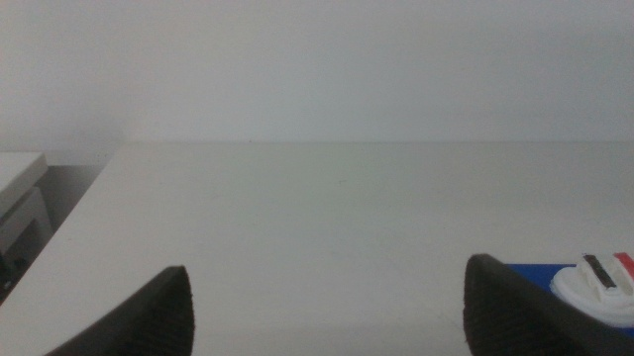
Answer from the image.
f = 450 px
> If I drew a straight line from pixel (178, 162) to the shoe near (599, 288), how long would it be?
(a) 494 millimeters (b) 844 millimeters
(a)
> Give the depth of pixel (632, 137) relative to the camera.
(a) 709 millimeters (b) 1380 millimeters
(a)
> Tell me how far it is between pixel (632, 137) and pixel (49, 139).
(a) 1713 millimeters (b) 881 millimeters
(b)
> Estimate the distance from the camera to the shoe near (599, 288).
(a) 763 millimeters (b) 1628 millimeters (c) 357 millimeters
(c)
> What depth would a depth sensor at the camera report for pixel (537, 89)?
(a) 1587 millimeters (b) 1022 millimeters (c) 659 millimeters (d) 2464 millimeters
(c)
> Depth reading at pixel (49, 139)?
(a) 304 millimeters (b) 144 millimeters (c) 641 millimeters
(c)
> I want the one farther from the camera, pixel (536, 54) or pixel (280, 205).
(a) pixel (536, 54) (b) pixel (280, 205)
(a)
